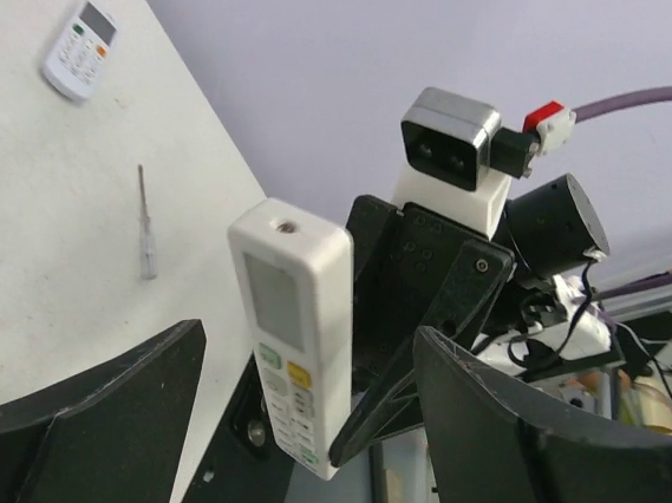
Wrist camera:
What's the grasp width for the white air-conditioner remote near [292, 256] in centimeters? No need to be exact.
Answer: 4 cm
